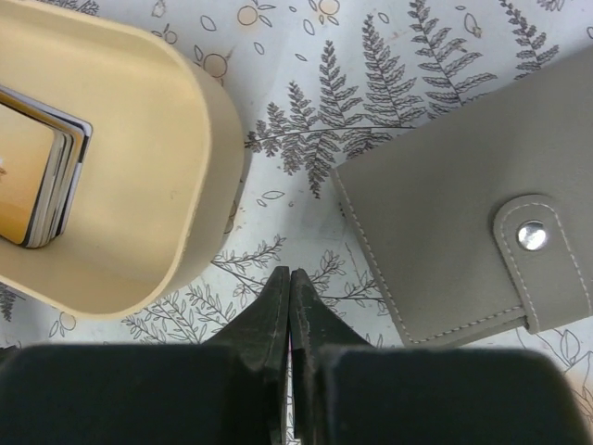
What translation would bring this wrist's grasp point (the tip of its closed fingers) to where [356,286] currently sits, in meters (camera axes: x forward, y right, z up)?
(0.014, 0.026, -0.006)

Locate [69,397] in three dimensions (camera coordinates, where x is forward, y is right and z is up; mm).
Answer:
(30, -18, -14)

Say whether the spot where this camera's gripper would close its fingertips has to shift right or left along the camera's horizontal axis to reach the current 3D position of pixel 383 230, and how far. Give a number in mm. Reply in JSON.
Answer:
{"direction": "right", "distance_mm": 32}

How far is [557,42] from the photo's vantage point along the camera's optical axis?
0.464ft

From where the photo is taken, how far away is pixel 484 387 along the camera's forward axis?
31 mm

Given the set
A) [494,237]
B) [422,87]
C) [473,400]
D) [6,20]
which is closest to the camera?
[473,400]

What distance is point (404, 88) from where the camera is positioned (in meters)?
0.154

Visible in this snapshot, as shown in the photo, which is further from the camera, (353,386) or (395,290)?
(395,290)

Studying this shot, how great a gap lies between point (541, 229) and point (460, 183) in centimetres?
2.8

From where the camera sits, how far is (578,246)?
12.6 centimetres

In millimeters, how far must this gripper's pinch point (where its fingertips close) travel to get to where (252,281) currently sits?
29

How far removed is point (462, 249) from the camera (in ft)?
0.439

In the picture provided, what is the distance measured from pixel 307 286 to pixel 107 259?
0.113 metres

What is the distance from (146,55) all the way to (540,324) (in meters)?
0.175

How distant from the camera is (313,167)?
163 millimetres

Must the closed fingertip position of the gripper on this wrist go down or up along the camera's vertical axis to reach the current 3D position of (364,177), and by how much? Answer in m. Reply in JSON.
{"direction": "up", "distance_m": 0.036}

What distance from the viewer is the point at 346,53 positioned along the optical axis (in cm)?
15.8

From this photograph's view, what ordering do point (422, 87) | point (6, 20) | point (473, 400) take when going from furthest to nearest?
point (6, 20), point (422, 87), point (473, 400)

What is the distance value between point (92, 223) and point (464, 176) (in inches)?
6.38

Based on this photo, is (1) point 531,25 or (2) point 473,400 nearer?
(2) point 473,400

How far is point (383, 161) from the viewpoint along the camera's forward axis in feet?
0.459

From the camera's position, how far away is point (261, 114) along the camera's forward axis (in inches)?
6.56

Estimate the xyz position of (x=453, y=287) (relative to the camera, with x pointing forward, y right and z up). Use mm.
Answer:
(136, 53, -22)

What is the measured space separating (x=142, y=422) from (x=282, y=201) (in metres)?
0.140

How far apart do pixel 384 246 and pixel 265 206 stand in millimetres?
54

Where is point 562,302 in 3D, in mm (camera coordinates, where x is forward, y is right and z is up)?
(127, 85, -26)

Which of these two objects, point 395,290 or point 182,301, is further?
point 182,301
